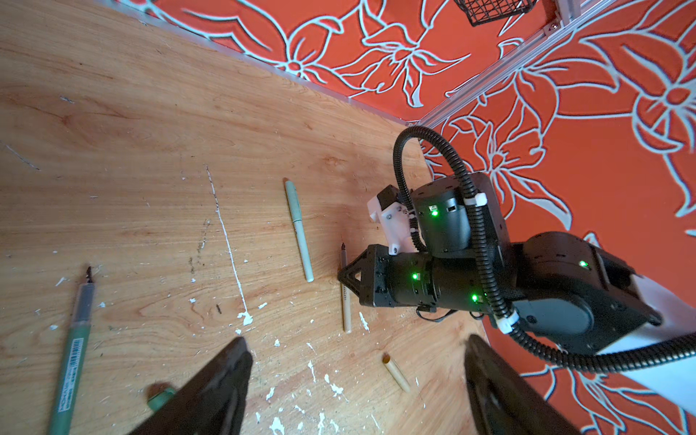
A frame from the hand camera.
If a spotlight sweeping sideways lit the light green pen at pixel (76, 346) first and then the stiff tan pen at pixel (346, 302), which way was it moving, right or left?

Right

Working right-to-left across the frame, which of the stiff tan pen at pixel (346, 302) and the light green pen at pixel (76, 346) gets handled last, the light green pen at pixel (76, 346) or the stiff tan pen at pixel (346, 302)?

The light green pen

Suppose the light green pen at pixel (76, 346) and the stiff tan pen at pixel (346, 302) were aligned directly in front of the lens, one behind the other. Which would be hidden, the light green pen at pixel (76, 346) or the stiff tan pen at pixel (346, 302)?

The stiff tan pen

